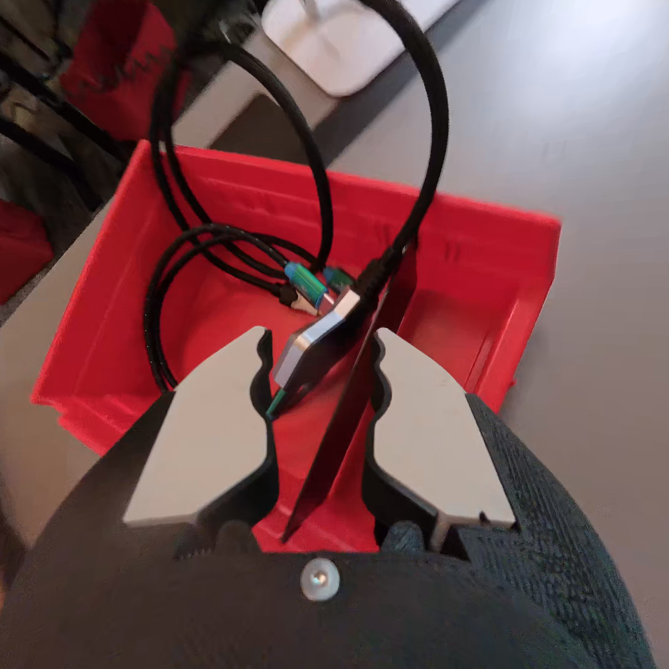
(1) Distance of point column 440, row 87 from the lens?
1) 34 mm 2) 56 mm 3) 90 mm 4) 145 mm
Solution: 4
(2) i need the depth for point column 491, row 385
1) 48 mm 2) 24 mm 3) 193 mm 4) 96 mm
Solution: 3
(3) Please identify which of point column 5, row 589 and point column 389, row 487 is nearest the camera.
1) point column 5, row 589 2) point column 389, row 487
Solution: 2
